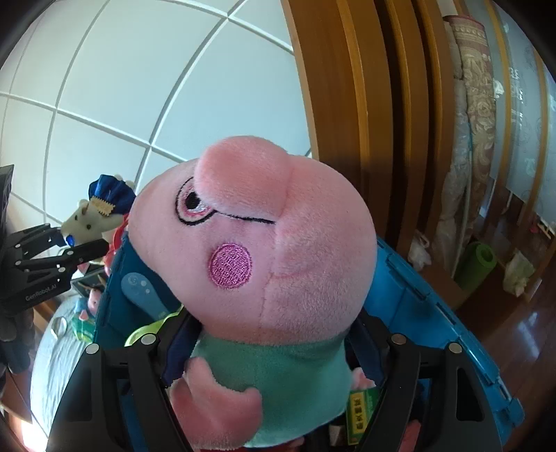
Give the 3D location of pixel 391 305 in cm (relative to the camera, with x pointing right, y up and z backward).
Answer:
(13.7, -7.9, -21.4)

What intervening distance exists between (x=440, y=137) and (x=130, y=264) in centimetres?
87.2

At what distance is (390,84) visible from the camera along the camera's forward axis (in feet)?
1.16

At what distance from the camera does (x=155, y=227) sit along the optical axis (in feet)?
0.24

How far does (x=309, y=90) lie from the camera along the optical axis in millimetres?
392

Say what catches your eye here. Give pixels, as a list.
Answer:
- teal shirt (284, 382)
- green rolled mat (476, 267)

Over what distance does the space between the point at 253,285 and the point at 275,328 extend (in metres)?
0.02

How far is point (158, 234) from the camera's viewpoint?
72mm

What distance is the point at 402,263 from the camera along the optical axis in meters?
0.20

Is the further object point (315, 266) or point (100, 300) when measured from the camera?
point (100, 300)

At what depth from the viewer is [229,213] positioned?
65 mm

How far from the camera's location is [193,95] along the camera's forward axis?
44.1cm

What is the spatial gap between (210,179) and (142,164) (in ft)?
2.02

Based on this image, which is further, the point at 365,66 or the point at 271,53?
the point at 271,53

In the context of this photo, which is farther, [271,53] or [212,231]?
[271,53]

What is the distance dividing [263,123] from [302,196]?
55.0 centimetres

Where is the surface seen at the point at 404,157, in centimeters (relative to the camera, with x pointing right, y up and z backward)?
(37.2, 22.9, -49.8)

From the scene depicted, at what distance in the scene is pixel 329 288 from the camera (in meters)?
0.07
